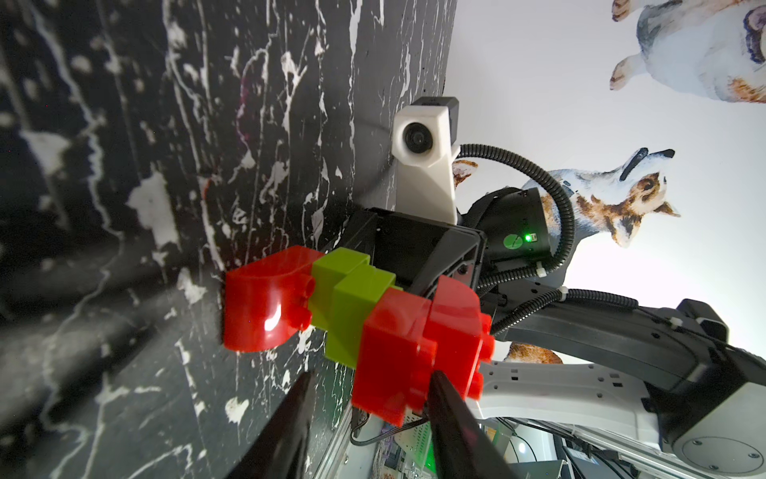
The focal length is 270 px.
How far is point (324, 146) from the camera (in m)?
0.15
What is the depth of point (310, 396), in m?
0.08
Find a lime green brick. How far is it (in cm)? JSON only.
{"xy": [333, 266], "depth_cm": 12.2}
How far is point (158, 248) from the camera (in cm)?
7.6
